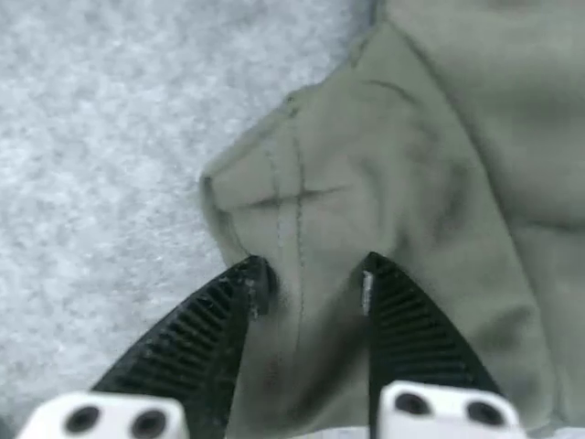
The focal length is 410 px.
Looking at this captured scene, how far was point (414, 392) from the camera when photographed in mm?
75

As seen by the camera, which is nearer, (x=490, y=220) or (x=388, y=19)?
(x=388, y=19)

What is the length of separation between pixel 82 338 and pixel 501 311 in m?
0.123

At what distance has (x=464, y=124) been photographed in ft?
0.347

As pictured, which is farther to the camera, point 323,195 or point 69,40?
point 323,195

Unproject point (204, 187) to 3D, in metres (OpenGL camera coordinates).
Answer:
(-0.022, 0.007, -0.107)

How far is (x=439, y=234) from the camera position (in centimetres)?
11.7

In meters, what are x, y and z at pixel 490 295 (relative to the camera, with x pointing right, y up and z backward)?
(0.060, -0.024, -0.122)

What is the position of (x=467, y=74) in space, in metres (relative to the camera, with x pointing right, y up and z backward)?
(0.043, 0.033, -0.099)

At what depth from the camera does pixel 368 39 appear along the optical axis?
9.7cm

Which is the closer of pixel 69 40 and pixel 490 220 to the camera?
pixel 69 40

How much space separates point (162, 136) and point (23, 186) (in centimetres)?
3.6

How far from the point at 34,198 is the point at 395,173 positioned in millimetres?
92

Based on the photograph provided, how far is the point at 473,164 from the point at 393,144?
22 mm

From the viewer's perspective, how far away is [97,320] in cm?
12.0

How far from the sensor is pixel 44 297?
0.115 meters

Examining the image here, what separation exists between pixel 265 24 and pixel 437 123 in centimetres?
4.9

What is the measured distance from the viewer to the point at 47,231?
10.8 cm

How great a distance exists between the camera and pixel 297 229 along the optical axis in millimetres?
115

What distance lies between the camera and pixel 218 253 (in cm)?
11.6

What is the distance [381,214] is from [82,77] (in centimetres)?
8.1
